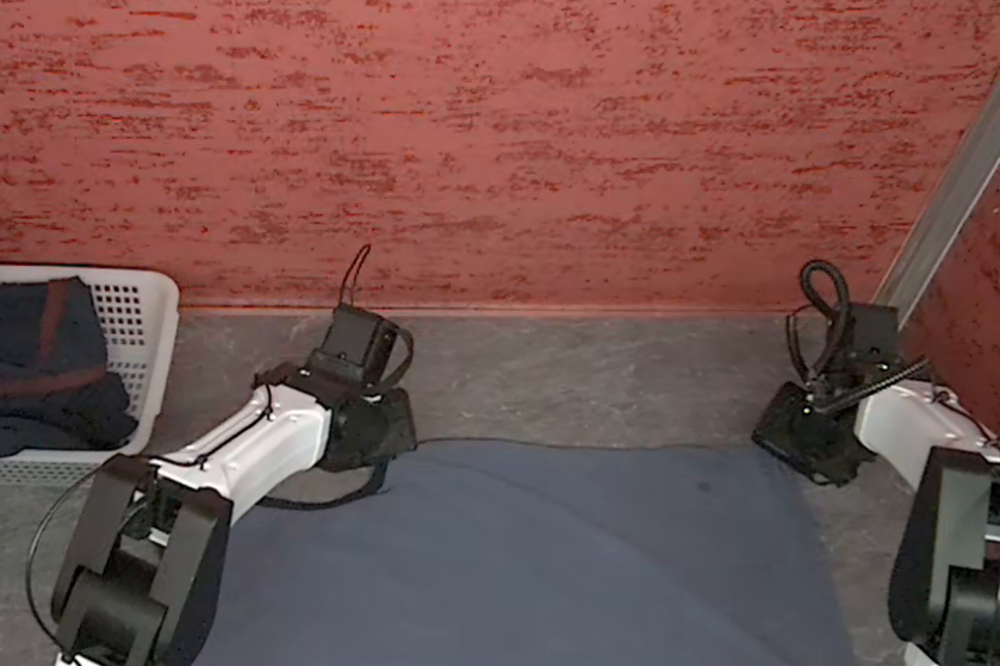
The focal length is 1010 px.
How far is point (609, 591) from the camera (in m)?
1.01
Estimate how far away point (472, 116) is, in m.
1.05
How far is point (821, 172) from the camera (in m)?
1.12
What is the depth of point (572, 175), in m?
1.11
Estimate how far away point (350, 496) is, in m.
1.06
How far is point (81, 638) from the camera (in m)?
0.66
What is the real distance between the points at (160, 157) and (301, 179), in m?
0.15
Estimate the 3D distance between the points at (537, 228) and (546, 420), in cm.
22.3
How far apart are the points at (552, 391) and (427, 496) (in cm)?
22.4
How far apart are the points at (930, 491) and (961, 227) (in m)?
0.64
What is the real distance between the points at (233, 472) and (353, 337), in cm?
24.2
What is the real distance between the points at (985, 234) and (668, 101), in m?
0.39
